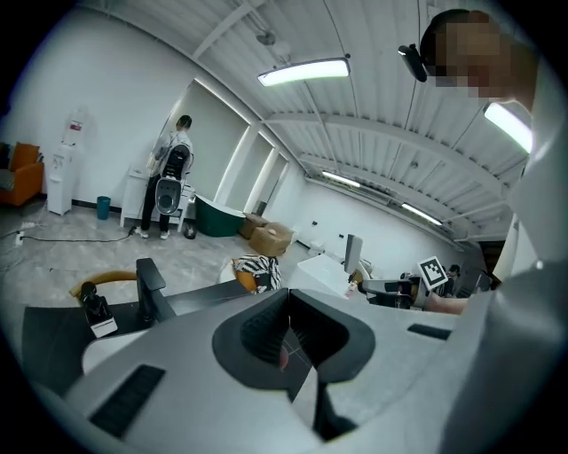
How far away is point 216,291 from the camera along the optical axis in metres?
0.464

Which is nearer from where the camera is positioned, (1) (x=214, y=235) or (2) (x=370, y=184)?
(1) (x=214, y=235)

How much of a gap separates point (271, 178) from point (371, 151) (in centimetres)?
280.7

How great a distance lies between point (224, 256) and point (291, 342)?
1.903m

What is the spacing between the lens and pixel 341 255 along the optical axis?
4.248 metres

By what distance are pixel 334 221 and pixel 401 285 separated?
4504 millimetres

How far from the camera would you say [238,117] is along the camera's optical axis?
90.99 inches

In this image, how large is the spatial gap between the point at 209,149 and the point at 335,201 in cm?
402.6

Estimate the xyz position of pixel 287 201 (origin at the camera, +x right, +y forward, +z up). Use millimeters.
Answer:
(73, 4829, 790)

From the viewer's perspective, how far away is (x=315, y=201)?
482.5 centimetres

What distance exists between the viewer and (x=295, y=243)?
15.601 ft

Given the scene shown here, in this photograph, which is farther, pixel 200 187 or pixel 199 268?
pixel 200 187

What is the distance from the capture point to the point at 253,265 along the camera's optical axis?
134.6cm

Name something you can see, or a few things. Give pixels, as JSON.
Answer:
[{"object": "person", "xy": [184, 137]}, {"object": "black faucet", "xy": [152, 287]}]

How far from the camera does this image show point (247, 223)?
3.043 m

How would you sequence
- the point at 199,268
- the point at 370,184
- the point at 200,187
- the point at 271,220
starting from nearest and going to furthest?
the point at 199,268 → the point at 200,187 → the point at 370,184 → the point at 271,220

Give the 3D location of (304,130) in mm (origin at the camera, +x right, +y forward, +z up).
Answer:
(424, 2656, 2089)

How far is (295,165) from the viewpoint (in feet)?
14.095
